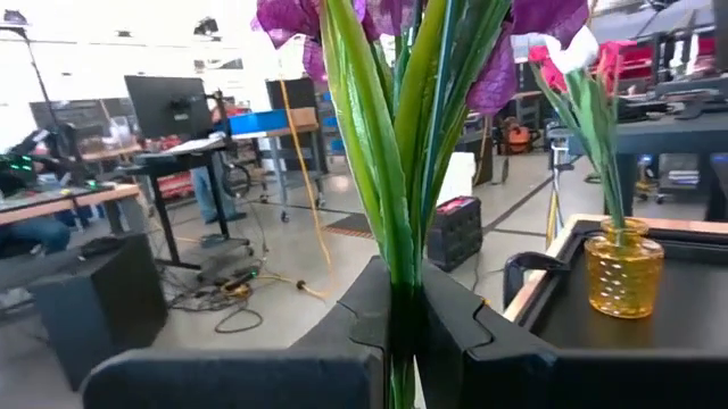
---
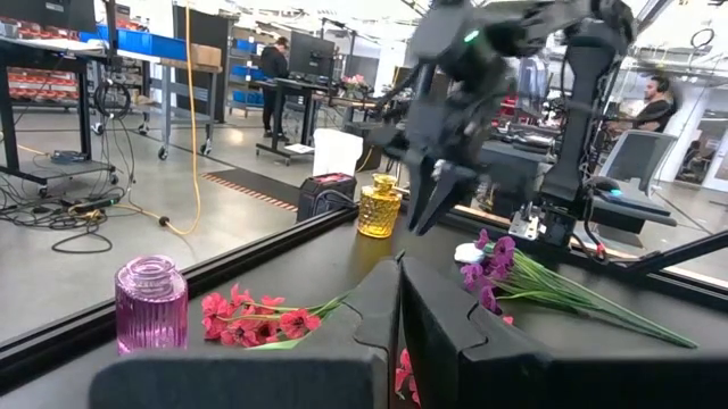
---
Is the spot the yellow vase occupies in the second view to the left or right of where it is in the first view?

left

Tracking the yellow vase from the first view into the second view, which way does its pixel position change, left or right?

left

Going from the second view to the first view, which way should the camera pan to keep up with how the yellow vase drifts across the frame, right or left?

right

